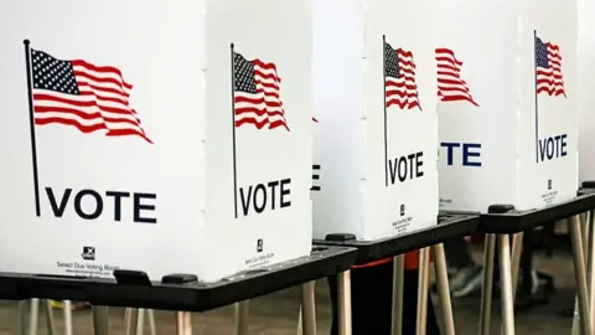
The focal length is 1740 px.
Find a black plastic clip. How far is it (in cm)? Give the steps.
Position in the image: (132, 278)
Opposite edges: (114, 274), (150, 281)
Apparent size = sqrt((150 - 114)**2 + (281 - 274)**2) = 37 px
Physical size ~ 6.7 cm
Distance = focal length * physical size / apparent size = 1740 * 6.7 / 37 = 315.1 cm
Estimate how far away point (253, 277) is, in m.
3.303
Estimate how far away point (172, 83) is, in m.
3.215
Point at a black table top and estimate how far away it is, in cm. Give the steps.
Position in the image: (412, 238)
Opposite edges: (315, 245), (479, 222)
Apparent size = sqrt((479 - 315)**2 + (245 - 222)**2) = 166 px
Physical size ~ 38.5 cm
Distance = focal length * physical size / apparent size = 1740 * 38.5 / 166 = 403.6 cm
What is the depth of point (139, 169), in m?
3.241
